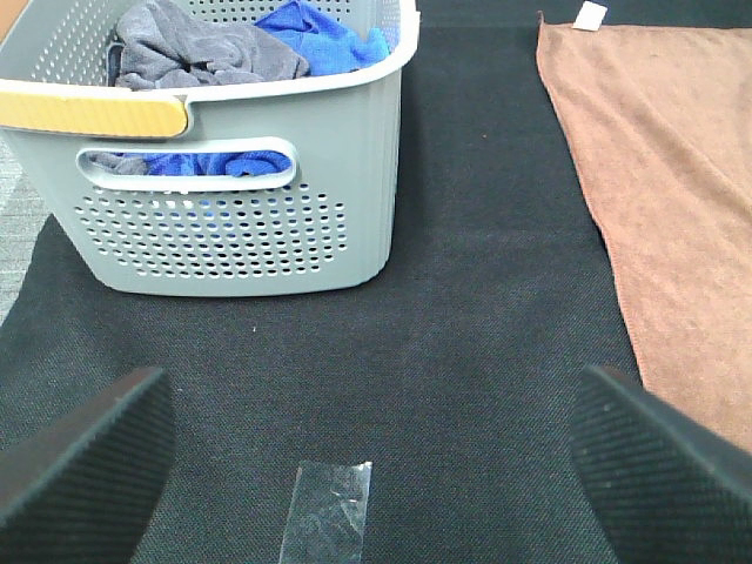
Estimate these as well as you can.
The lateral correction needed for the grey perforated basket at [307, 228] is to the left.
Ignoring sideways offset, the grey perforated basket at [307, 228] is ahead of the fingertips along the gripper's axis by 25.6cm.
